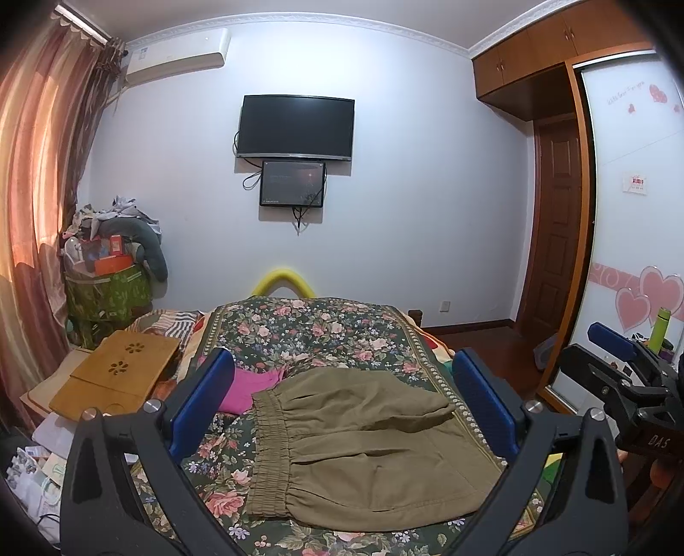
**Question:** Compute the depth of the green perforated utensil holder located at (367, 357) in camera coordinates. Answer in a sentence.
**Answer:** I can't tell, because I don't see any green perforated utensil holder.

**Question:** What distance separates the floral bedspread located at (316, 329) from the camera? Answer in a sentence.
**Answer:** By my estimate, the floral bedspread located at (316, 329) is 0.93 m from the camera.

